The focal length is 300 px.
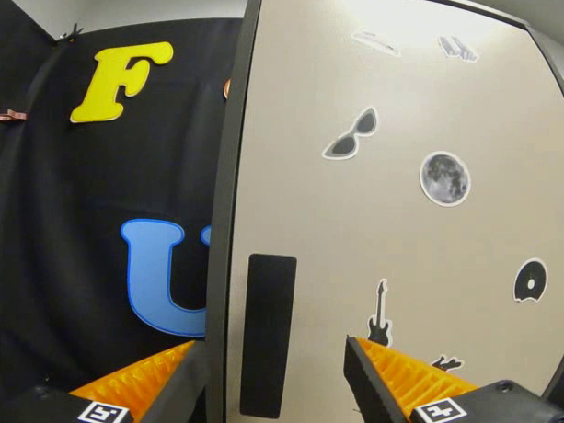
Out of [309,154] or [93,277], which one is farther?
[93,277]

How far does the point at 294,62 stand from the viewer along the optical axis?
235mm

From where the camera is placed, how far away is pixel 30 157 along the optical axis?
0.658 meters

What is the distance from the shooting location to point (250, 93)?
0.233m

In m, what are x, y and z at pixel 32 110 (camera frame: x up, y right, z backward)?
(0.385, -0.834, -0.672)

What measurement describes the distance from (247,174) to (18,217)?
34.43 inches

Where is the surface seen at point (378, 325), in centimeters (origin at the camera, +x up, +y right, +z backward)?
(-9.5, 7.1, -19.4)

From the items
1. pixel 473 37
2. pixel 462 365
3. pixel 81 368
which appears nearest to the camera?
pixel 462 365

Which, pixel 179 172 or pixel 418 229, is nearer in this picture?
pixel 418 229

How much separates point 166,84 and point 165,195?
364 mm

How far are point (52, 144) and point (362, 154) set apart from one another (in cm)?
89.6

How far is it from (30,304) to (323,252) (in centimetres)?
92.6

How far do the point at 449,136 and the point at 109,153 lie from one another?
0.771 metres

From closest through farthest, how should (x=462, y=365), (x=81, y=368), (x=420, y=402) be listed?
1. (x=420, y=402)
2. (x=462, y=365)
3. (x=81, y=368)

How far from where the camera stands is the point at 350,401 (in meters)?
0.184

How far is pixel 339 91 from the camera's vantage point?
8.90 inches

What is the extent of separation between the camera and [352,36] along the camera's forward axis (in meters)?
0.235

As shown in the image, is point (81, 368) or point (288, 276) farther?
point (81, 368)

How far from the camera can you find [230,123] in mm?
231

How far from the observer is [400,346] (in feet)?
0.622

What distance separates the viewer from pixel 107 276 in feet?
2.138

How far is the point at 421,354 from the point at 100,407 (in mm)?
215

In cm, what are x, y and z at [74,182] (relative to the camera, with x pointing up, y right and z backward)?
(9.0, -57.4, -67.0)
